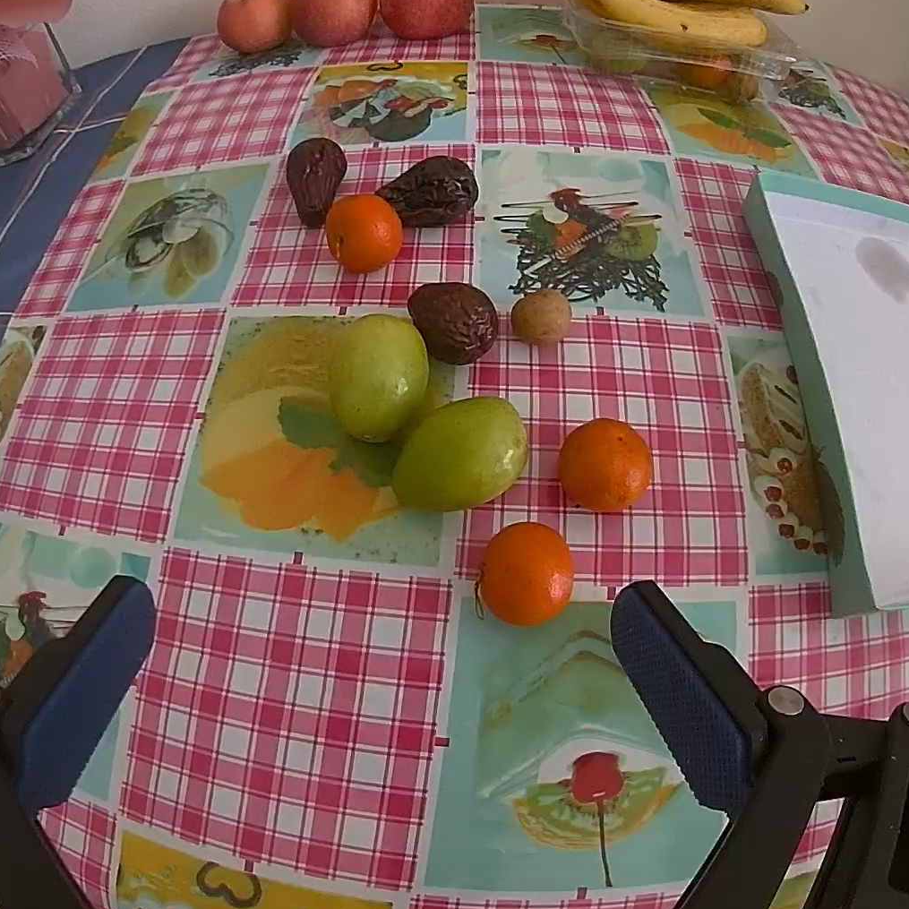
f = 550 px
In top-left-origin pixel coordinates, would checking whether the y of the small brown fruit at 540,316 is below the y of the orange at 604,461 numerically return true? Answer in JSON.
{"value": "yes"}
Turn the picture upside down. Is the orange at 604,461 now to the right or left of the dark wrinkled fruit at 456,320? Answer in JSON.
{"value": "left"}
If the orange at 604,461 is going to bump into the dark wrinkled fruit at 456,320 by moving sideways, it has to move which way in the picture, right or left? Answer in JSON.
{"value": "left"}
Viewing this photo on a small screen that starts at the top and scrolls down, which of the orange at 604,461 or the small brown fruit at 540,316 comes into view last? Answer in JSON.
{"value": "the orange"}
